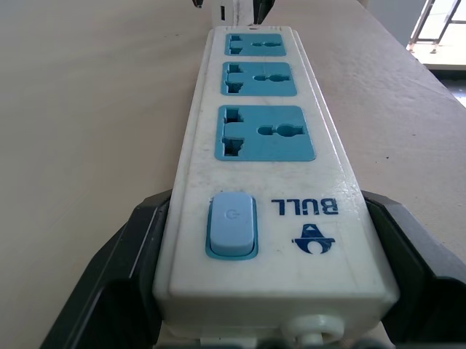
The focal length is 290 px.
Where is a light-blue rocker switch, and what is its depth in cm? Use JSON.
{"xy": [231, 225], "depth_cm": 7.0}
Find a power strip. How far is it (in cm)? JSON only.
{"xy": [272, 252], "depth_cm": 6.8}
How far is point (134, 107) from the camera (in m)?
0.186
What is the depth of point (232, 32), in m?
0.177
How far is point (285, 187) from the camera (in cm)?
8.2
